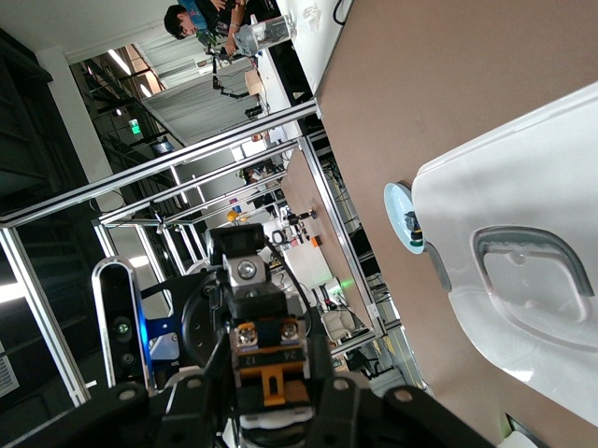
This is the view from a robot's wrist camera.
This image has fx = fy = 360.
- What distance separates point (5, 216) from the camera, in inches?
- 45.8 inches
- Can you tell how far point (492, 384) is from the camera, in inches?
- 30.8 inches
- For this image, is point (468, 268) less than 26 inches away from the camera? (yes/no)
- Yes
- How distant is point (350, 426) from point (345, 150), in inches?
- 44.6 inches
